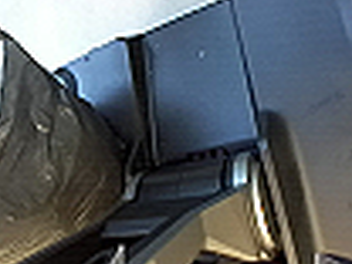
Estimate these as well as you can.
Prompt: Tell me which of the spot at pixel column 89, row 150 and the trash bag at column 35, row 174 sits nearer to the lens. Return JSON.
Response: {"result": "trash bag at column 35, row 174"}

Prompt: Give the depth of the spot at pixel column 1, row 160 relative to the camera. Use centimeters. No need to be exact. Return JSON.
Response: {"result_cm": 30}

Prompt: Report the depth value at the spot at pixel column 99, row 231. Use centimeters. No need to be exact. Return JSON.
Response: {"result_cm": 30}

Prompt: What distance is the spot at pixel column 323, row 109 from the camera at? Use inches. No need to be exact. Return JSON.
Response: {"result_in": 15}

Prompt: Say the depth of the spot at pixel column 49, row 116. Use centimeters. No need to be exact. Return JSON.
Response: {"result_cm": 34}

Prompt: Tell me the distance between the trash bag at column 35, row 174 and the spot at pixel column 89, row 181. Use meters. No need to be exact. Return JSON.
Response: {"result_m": 0.08}

